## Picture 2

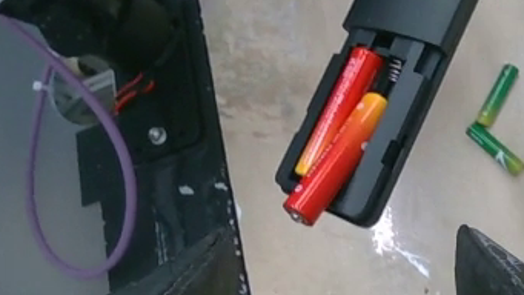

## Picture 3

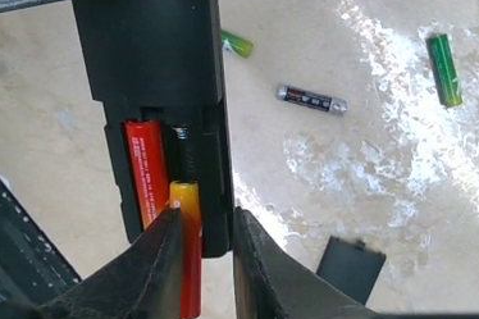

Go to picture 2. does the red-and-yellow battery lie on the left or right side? right
